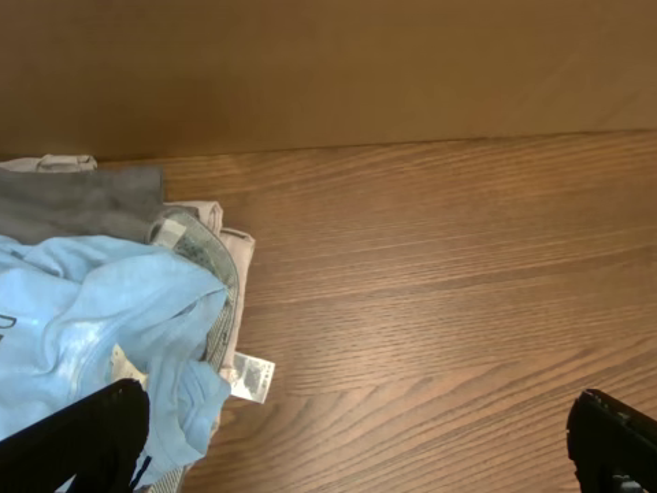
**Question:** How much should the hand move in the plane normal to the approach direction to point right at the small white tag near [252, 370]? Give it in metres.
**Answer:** left by 0.098 metres and down by 0.203 metres

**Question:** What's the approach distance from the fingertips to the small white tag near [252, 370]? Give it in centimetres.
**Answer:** 23.9 centimetres

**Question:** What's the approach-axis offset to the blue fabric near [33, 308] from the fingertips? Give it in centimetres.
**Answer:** 16.5 centimetres

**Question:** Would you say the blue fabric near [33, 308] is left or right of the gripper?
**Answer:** left

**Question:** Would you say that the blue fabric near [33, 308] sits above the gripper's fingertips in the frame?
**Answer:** yes

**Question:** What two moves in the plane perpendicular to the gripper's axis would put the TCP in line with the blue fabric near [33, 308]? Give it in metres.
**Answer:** left by 0.210 metres and down by 0.087 metres

